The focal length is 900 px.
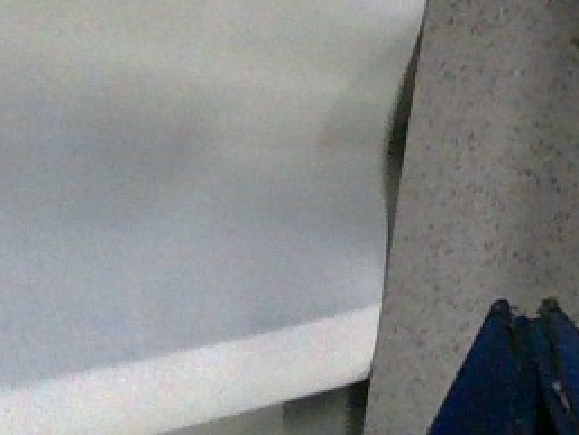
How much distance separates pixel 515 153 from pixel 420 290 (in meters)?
0.075

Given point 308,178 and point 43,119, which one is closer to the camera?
point 43,119

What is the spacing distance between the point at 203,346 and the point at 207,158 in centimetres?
9.5

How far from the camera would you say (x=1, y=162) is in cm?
29.6

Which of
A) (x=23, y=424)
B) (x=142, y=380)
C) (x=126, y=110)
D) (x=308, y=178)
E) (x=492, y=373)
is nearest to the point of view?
(x=492, y=373)

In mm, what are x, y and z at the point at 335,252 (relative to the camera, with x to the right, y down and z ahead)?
(21, 15, 393)

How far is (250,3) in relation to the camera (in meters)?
0.340

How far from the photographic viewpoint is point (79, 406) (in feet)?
0.929

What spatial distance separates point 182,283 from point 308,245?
0.077m

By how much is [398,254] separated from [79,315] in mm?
162

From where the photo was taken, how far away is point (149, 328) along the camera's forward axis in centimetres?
30.3

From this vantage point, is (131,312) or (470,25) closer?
(131,312)

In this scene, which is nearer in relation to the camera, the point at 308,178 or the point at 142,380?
the point at 142,380

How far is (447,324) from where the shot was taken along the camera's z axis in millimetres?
385

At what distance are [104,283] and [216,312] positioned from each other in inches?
1.79

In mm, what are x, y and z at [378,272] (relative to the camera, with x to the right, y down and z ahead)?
(41, 25, 411)

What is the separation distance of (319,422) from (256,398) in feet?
0.260

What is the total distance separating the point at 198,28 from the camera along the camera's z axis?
34.2 centimetres

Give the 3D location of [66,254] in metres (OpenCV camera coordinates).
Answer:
(-0.068, 0.011, 0.293)

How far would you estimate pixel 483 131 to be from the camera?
373 millimetres

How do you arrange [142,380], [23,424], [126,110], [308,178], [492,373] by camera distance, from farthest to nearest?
[308,178] → [126,110] → [142,380] → [23,424] → [492,373]

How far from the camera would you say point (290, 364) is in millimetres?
365

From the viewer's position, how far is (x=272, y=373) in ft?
1.175
